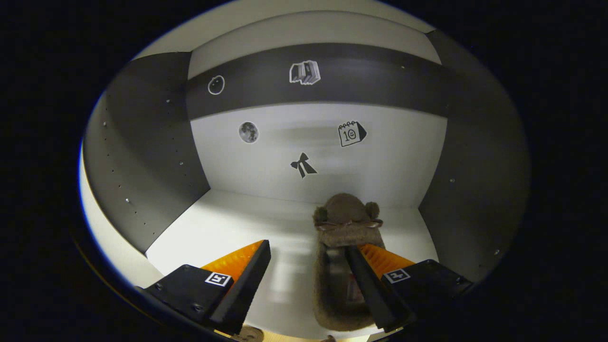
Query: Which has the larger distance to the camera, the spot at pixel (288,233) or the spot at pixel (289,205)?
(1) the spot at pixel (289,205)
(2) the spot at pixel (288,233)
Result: (1)
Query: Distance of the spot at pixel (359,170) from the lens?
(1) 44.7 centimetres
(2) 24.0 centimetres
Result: (2)
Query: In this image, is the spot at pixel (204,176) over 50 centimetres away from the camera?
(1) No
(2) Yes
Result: (1)
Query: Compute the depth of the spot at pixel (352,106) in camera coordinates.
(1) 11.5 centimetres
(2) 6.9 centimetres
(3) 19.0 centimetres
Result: (3)
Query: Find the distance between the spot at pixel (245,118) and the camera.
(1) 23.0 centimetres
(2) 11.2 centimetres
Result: (1)
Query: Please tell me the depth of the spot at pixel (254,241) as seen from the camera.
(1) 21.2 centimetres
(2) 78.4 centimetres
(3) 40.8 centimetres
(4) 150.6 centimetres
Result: (1)
